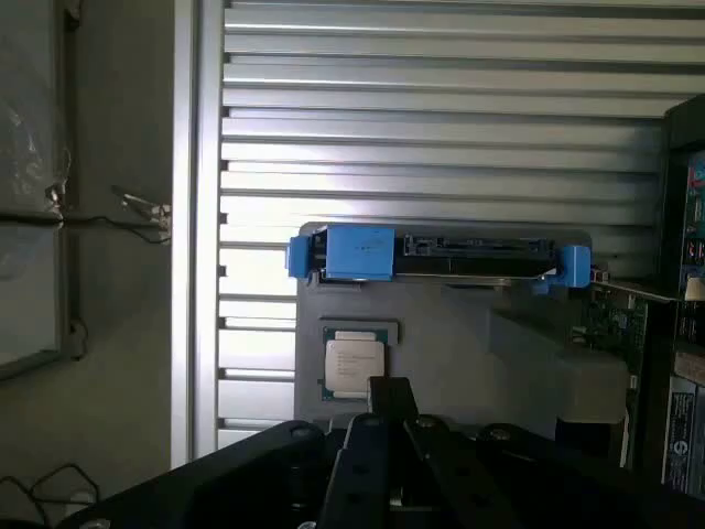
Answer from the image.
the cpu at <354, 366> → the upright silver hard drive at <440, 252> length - 6.4in
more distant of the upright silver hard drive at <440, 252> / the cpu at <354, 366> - The cpu
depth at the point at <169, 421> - 46.4in
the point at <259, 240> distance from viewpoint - 13.0in
